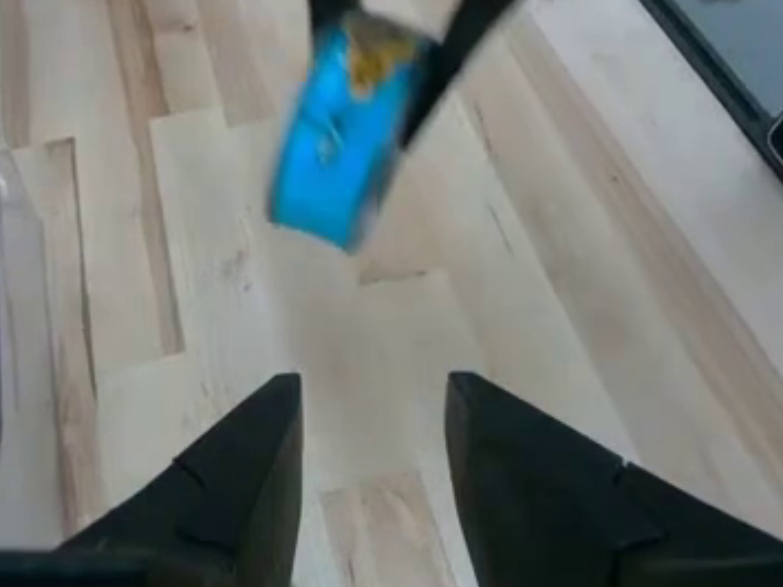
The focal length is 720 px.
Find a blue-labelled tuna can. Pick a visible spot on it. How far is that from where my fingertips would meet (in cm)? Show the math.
Where the fingertips would meet: pixel (379, 397), depth ≈ 11.0 cm
Blue-labelled tuna can: pixel (358, 93), depth ≈ 22.2 cm
Forward = object depth - fingertip depth = 22.2 - 11.0 = 11.2 cm
Right of the fingertips ≈ 0.4 cm
Down from the fingertips ≈ -7.4 cm
Straight-line distance = √(forward² + right² + down²) = √(11.2² + 0.4² + (-7.4)²) = 13.4 cm
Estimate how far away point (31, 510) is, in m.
0.300
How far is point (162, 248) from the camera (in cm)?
36.9
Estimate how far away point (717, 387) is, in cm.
31.3
